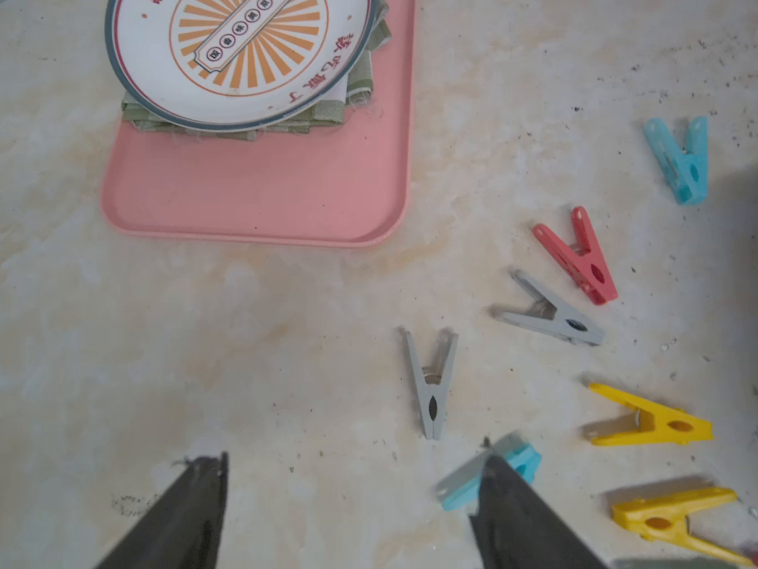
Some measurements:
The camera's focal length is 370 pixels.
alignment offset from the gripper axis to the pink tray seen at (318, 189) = Left 11 millimetres; up 7 millimetres.
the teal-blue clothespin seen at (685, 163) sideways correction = Right 212 millimetres.
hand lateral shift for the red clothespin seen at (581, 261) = Right 142 millimetres.
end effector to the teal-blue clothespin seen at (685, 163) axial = 162 millimetres.
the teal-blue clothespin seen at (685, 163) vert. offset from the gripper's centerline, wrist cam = Up 31 millimetres.
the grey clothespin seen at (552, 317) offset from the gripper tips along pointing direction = 115 millimetres.
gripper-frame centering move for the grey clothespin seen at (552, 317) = Right 125 millimetres; down 40 millimetres.
